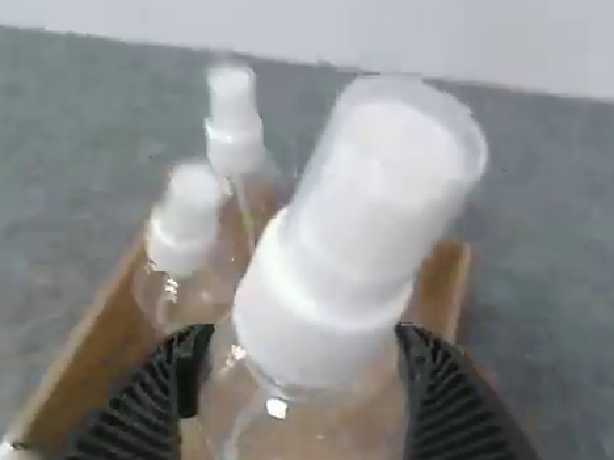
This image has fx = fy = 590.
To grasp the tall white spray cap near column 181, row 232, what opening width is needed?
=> The real-world width of the tall white spray cap near column 181, row 232 is close to 24 mm.
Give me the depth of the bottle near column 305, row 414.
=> The depth of the bottle near column 305, row 414 is 111 mm.
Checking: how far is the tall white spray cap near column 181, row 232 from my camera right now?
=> Along the camera's viewing axis, the tall white spray cap near column 181, row 232 is 214 mm out.
